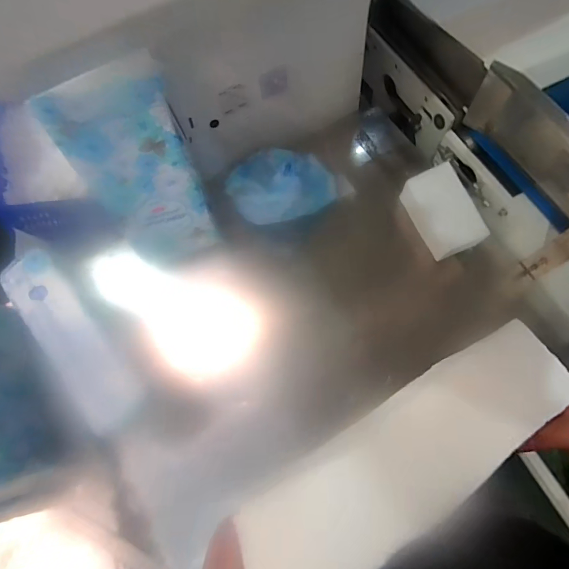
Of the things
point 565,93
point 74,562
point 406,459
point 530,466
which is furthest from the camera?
point 530,466

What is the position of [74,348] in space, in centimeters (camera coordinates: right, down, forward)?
(-36.3, 11.0, 64.3)

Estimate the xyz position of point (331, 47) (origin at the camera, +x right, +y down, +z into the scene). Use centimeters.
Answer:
(8.8, -44.5, 67.1)

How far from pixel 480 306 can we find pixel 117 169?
2.407 feet

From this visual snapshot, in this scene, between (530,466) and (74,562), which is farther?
(530,466)

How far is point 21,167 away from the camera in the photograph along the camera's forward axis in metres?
1.322

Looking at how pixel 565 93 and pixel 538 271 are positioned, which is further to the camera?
pixel 565 93

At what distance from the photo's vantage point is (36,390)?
60.5 centimetres

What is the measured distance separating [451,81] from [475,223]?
0.282 metres

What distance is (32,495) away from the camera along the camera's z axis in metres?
0.629

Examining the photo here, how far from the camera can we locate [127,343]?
0.674m

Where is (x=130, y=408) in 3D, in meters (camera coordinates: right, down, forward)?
(-0.277, 0.222, 0.666)

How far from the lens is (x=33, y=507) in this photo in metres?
0.633

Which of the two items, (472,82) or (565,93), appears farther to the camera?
(565,93)

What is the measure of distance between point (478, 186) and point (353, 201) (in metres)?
0.240

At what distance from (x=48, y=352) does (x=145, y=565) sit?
381 millimetres

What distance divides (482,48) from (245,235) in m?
0.628

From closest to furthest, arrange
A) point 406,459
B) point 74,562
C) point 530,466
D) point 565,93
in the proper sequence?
point 406,459 < point 74,562 < point 565,93 < point 530,466

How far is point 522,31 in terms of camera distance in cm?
69.8

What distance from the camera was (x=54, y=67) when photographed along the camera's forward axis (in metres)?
0.223

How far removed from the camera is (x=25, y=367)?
0.595 m

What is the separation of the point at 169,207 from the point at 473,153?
56.3 cm

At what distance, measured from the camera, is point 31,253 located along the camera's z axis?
62.1 cm
